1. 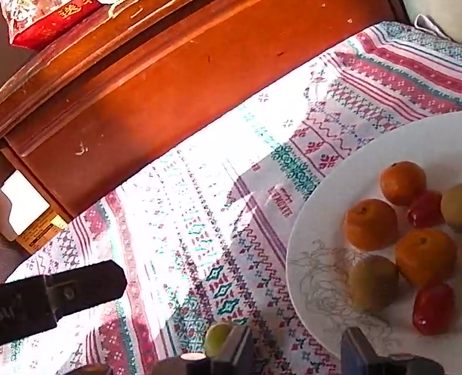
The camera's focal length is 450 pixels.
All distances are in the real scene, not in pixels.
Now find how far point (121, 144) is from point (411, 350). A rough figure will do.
36 centimeters
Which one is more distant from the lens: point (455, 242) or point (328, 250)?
point (328, 250)
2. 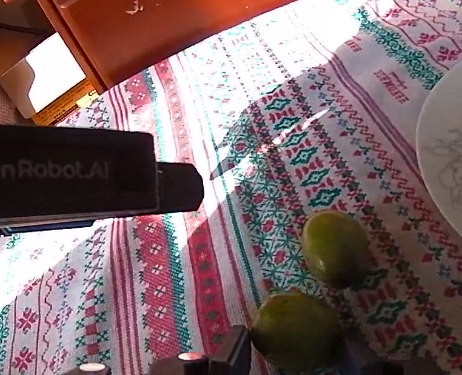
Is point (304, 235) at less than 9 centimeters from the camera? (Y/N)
N
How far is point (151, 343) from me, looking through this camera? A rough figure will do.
20 centimeters
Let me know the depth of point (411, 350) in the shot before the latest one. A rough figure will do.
19 centimeters
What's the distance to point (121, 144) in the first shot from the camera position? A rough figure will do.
46 centimeters
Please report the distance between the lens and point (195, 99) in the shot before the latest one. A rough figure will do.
46 centimeters
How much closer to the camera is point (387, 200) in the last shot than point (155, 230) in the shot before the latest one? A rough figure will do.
20 centimeters
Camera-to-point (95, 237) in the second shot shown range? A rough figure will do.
28 centimeters
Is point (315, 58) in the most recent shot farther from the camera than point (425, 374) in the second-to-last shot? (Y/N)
Y
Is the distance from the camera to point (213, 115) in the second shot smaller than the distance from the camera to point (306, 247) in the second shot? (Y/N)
N
